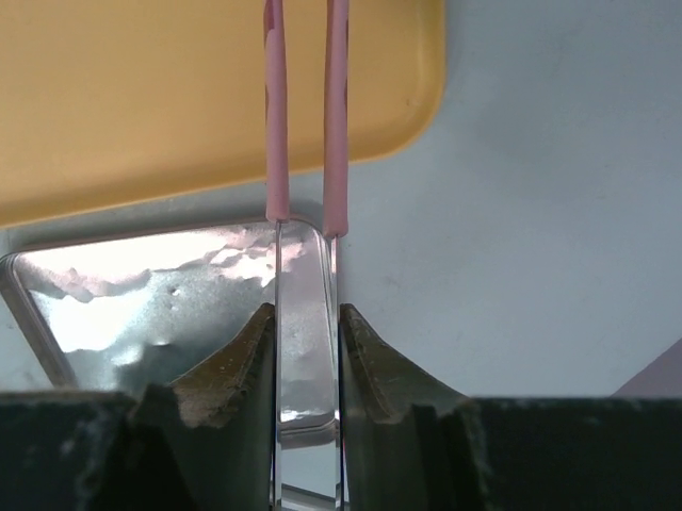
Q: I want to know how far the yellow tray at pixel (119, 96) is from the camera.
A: about 20.5 centimetres
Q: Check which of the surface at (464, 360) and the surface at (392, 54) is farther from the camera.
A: the surface at (464, 360)
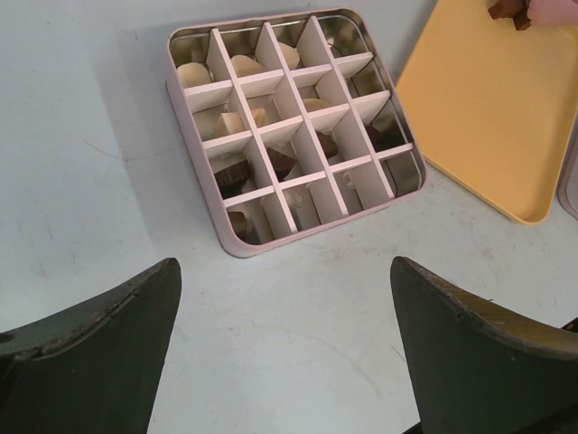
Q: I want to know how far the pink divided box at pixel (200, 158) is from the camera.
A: about 30.1 centimetres
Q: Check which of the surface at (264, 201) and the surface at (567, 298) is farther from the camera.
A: the surface at (567, 298)
